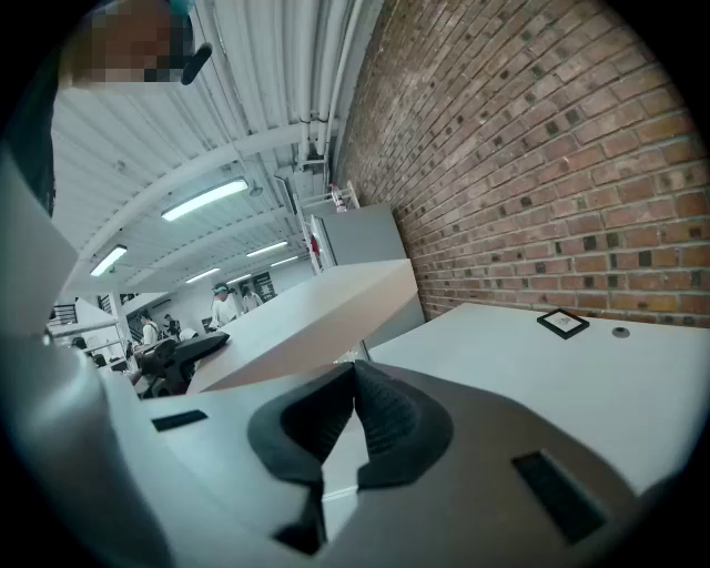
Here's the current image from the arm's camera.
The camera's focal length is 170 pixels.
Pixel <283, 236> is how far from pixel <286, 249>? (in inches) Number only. 11.7
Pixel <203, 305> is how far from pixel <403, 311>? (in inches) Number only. 182.4
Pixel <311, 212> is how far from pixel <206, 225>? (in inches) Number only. 108.7
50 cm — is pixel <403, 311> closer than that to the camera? no
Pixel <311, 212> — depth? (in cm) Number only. 160.0
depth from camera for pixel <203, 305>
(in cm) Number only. 331.1
